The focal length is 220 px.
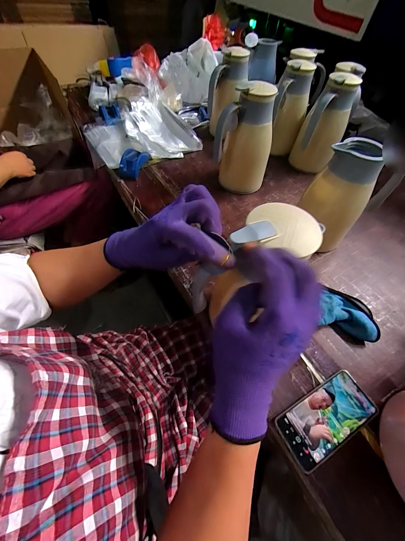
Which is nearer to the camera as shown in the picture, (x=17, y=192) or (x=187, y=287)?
(x=187, y=287)

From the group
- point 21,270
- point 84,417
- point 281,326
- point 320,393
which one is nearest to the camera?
point 281,326

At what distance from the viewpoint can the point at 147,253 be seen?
0.25 metres

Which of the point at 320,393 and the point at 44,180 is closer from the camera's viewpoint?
the point at 320,393

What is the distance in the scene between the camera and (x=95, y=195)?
0.82m

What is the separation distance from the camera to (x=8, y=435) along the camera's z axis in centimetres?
18.2

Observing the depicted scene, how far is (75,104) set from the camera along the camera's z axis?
1.13 metres

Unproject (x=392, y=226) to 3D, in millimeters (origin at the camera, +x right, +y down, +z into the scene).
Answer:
(552, -129, 645)

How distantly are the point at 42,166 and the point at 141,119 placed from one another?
49.4cm

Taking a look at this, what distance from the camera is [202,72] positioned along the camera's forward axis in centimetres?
109.5

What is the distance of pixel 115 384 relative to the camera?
324 mm

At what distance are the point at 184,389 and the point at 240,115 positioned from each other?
64.8cm

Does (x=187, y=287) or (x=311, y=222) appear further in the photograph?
(x=187, y=287)

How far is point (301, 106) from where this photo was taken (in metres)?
0.72

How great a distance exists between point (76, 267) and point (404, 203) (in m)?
0.93

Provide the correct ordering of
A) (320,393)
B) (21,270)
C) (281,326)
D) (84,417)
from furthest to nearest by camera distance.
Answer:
(320,393) > (21,270) > (84,417) > (281,326)

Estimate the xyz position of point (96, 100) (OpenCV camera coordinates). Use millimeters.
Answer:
(-477, -761, 1000)

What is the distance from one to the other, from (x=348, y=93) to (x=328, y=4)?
60.46 inches

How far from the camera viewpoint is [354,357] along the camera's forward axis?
1.409ft

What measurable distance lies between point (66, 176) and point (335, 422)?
1.06m

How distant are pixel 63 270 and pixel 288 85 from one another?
2.601 feet

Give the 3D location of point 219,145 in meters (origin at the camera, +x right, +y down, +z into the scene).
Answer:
(0.045, -0.329, 0.585)

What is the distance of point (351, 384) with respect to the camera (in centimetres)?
39.1
